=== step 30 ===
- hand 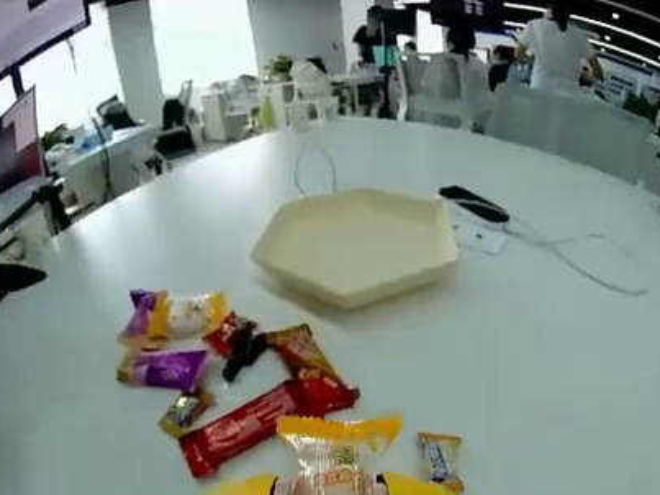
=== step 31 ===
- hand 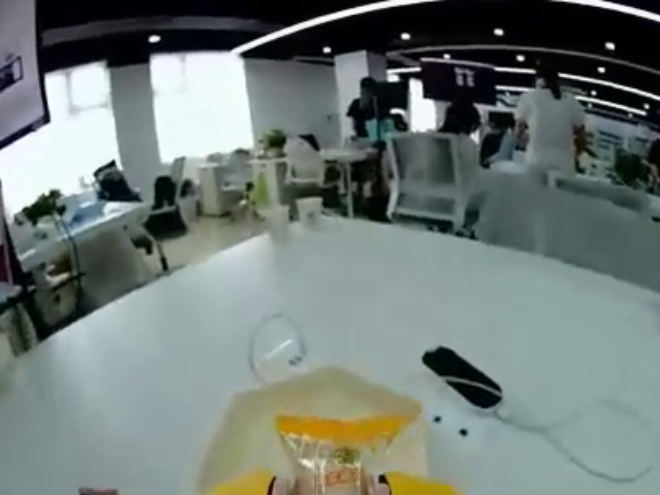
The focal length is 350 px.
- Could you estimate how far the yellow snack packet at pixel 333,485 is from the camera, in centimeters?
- Roughly 9.2 cm
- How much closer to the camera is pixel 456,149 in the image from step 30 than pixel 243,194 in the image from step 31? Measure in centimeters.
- 378.1 cm
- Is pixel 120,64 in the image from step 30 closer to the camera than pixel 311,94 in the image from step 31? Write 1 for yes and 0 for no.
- 1
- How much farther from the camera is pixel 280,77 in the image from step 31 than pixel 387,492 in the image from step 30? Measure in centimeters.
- 565.2 cm
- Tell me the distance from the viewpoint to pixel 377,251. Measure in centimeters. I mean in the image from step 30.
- Roughly 36.9 cm
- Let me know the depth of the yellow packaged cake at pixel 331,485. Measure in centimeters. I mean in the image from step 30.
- Roughly 9.5 cm
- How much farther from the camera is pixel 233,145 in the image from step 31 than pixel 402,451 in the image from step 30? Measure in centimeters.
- 516.6 cm
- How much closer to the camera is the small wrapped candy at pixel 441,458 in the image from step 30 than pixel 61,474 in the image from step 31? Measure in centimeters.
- 6.9 cm
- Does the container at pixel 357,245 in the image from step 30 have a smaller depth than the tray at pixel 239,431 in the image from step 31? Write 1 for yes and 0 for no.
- 0
